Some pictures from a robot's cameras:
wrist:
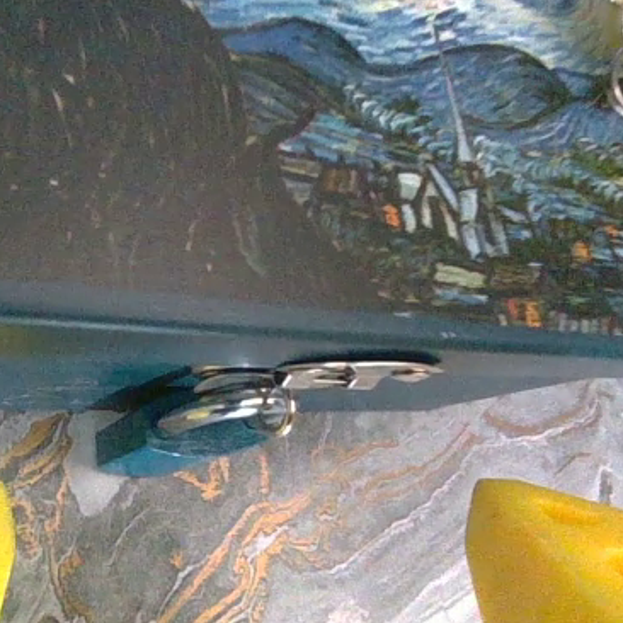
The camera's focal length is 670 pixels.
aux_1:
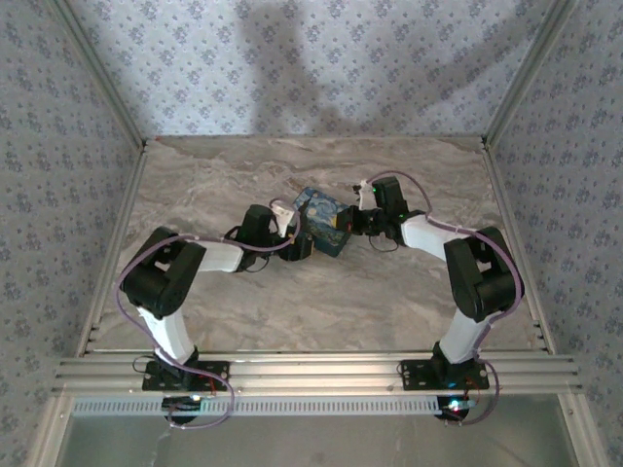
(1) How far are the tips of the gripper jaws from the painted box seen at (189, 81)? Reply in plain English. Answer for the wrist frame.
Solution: Roughly 5.9 centimetres.
